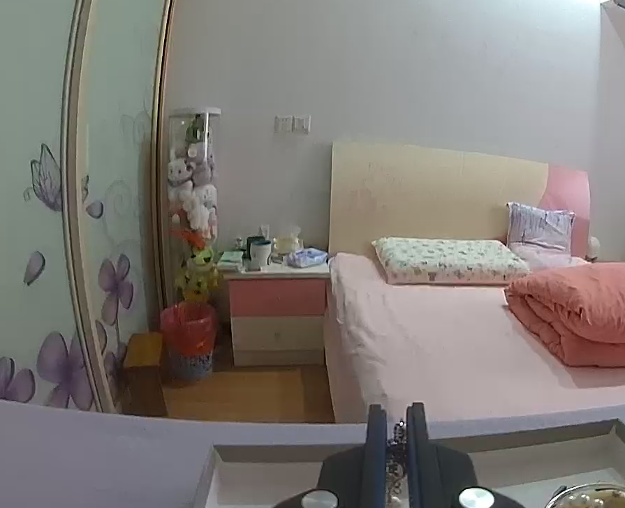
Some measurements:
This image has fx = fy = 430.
From the lens, pixel <393, 208> is about 2.10 metres away.
Of pixel <114, 504> and pixel <443, 31>, the lower depth value goes to pixel <114, 504>.
The photo places pixel <583, 190> at a depth of 2.10 metres.
From the viewpoint of this photo, pixel <188, 65> is 2.00 metres away.
A straight line from pixel <114, 504> to pixel <200, 169> would be 1.80 metres long.
The vector from pixel <245, 298> to pixel <443, 31> has a length of 1.68 metres.
The real-world distance between pixel <188, 65> and pixel <393, 208> is approximately 1.30 metres.
